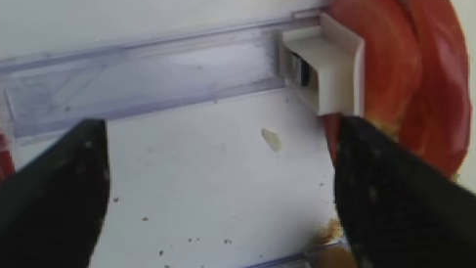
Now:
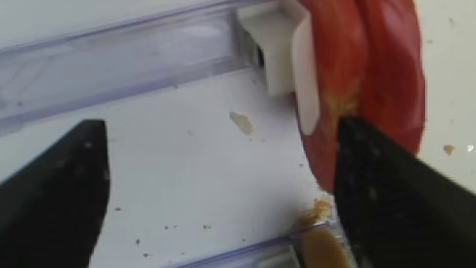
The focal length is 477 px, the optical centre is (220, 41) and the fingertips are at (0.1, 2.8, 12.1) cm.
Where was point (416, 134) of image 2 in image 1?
[459, 157]
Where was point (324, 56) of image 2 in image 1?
[373, 78]
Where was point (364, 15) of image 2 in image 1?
[418, 43]
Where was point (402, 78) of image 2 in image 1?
[450, 104]
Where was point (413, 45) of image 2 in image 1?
[462, 75]
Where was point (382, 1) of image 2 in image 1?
[436, 32]
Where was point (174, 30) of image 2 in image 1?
[219, 48]
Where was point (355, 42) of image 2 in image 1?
[412, 67]
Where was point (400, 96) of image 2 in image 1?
[447, 121]
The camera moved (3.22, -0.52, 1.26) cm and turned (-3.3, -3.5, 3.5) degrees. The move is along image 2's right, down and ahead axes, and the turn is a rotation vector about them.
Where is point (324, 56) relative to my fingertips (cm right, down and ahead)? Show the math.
Match in image 1: (373, 78)
Lens distortion: small
With the camera's turn undone = (373, 78) rotated by (3.3, 3.5, -3.5) degrees = (407, 40)
Disparity in x = 407 − 324 = 83 px
Pixels from centre = 407 − 220 = 187 px
Depth = (focal length × move right − pixels from centre × move ahead) ÷ disparity = (477 × 3.22 − 187 × 1.26) ÷ 83 = (1535.94 − 235.62) ÷ 83 = 1300.32 ÷ 83 = 15.7 cm
Right of the camera = (x − centre x) × depth ÷ focal length = (324 − 220) × 15.7 ÷ 477 = 3.4 cm
Down from the camera = (y − centre y) × depth ÷ focal length = (56 − 41) × 15.7 ÷ 477 = 0.5 cm
From the fingertips = (right, down, depth) − fingertips = (3.4, 0.5, 15.7) − (0.1, 2.8, 12.1) = (3.3, -2.3, 3.6) cm
Would the fingertips close on that exact spot? no
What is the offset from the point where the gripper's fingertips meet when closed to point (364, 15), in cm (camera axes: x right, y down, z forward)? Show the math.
Match in image 1: (418, 43)
Lens distortion: small
With the camera's turn undone = (418, 43) rotated by (3.3, 3.5, -3.5) degrees = (452, 2)
Disparity in x = 452 − 364 = 88 px
Pixels from centre = 452 − 220 = 232 px
Depth = (focal length × move right − pixels from centre × move ahead) ÷ disparity = (477 × 3.22 − 232 × 1.26) ÷ 88 = (1535.94 − 292.32) ÷ 88 = 1243.62 ÷ 88 = 14.1 cm
Right of the camera = (x − centre x) × depth ÷ focal length = (364 − 220) × 14.1 ÷ 477 = 4.3 cm
Down from the camera = (y − centre y) × depth ÷ focal length = (15 − 41) × 14.1 ÷ 477 = -0.8 cm
From the fingertips = (right, down, depth) − fingertips = (4.3, -0.8, 14.1) − (0.1, 2.8, 12.1) = (4.2, -3.6, 2.0) cm
Would the fingertips close on that exact spot? no
